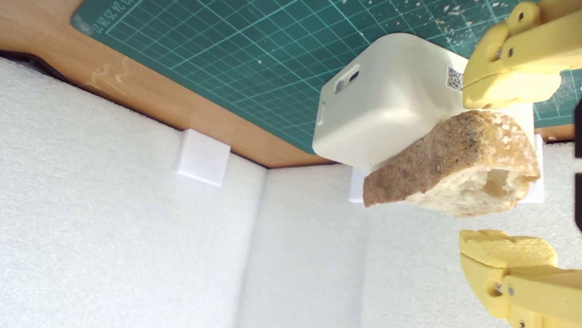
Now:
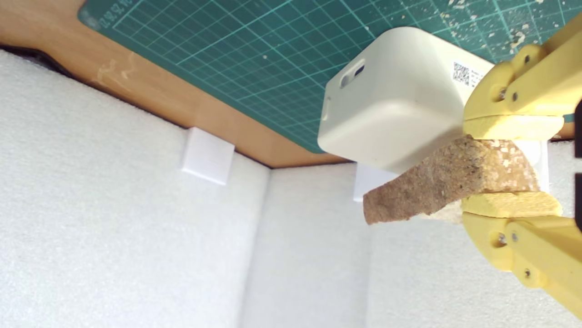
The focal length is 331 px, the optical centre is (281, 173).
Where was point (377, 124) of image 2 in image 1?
[372, 130]
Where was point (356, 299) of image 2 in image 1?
[352, 300]
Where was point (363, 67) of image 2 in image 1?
[357, 73]
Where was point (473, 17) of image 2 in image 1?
[468, 23]
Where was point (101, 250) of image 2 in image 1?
[96, 254]
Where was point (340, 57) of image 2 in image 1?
[335, 62]
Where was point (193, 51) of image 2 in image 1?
[187, 56]
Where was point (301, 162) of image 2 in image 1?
[296, 163]
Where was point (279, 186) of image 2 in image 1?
[276, 186]
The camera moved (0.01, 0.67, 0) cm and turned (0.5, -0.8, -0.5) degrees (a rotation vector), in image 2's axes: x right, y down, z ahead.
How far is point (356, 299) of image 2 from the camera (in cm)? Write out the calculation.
Same point in image 1: (352, 300)
Lens distortion: small
With the camera's turn undone = (352, 300) rotated by (-0.5, 0.8, 0.5) degrees = (356, 304)
Shift in y = 304 - 299 = 5 px, too small to triangulate
Estimated depth ≈ 41.7 cm
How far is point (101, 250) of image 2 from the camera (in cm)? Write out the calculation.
Same point in image 1: (96, 254)
Lens distortion: small
With the camera's turn undone = (96, 254) rotated by (-0.5, 0.8, 0.5) degrees = (101, 255)
Shift in y = 255 - 250 = 5 px, too small to triangulate
Estimated depth ≈ 39.8 cm
